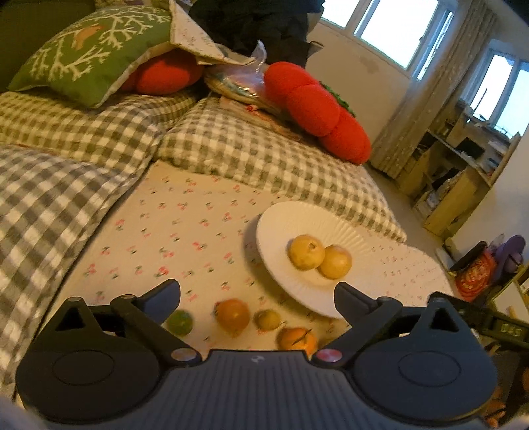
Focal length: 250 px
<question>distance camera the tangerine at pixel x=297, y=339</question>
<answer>23.9 cm</answer>
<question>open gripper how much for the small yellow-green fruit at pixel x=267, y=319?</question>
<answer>3.0 cm</answer>
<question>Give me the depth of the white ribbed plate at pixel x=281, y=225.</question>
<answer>36.3 cm</answer>
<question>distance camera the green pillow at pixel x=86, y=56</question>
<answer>27.2 cm</answer>
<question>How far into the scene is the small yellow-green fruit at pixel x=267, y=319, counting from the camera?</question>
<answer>25.6 cm</answer>
